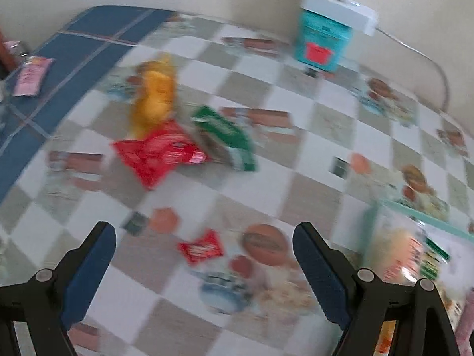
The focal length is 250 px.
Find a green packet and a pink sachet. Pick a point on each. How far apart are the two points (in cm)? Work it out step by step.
Green packet: at (229, 144), depth ≈ 23.3 cm
Pink sachet: at (31, 75), depth ≈ 34.5 cm
Offset across the image ≈ 35.9 cm
Depth offset = 34.5 − 23.3 = 11.2 cm
Distance = √(offset across the image² + depth offset²) = √(35.9² + 11.2²) = 37.6 cm
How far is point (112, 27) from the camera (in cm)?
45.5
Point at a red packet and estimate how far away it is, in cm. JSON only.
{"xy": [204, 249], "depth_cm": 21.3}
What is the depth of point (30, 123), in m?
0.32
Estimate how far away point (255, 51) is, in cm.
38.1
